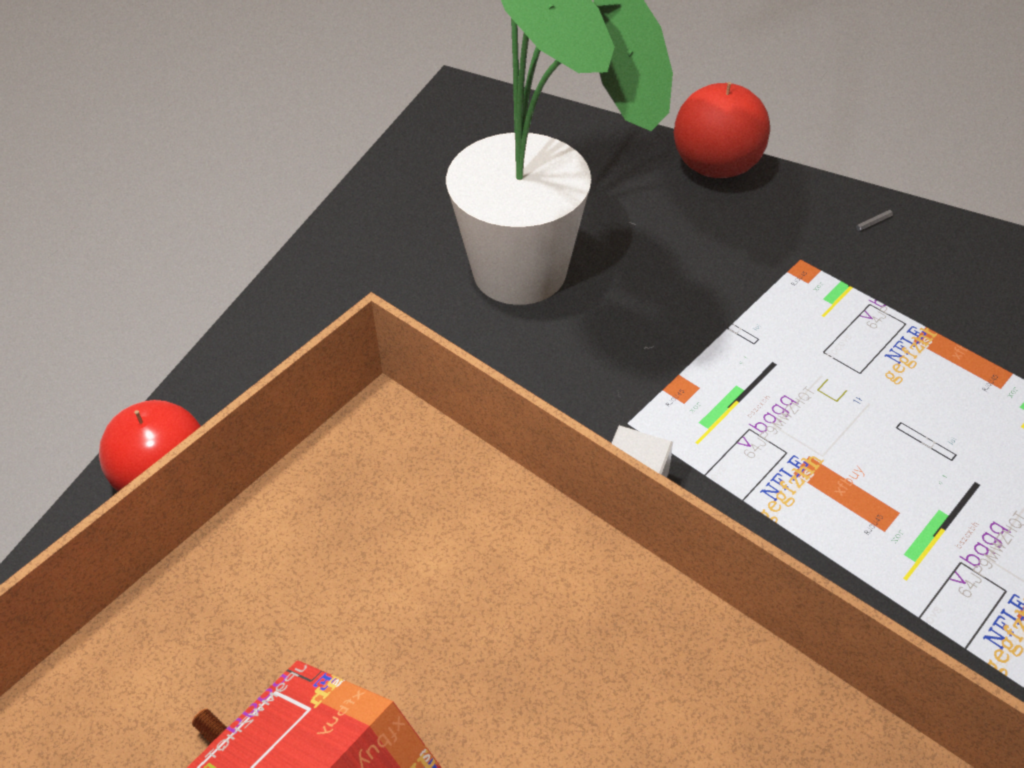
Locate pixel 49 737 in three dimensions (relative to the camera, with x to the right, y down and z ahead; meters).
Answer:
(-0.253, 0.193, 0.615)

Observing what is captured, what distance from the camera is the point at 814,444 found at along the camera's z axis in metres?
0.739

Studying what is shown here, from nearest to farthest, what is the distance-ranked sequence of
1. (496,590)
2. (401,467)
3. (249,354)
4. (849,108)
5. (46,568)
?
1. (46,568)
2. (496,590)
3. (401,467)
4. (249,354)
5. (849,108)

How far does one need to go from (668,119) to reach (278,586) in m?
1.668

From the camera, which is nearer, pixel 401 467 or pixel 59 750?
pixel 59 750

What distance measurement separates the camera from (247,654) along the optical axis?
2.117 feet

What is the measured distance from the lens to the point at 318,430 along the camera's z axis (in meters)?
0.749

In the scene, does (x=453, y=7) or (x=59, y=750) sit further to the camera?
(x=453, y=7)

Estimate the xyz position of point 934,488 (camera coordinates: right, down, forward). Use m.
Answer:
(0.269, 0.067, 0.715)

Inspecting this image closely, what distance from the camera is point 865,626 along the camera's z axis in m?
0.584

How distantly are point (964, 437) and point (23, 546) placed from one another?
23.89 inches

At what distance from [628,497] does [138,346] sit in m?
1.321

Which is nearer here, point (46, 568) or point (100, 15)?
point (46, 568)

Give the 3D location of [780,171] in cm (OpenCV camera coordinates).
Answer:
(21.9, -17.4, 91.8)

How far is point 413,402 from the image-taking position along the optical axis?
2.504 feet

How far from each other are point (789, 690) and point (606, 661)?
103 mm

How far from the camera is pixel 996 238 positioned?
863 millimetres

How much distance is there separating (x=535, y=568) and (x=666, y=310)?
0.238 m

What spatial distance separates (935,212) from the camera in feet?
2.898

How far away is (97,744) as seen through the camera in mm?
612

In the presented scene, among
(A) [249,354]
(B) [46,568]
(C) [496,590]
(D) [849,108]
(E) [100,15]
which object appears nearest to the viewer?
(B) [46,568]

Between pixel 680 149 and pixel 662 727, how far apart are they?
0.469 meters

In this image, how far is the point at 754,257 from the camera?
854mm
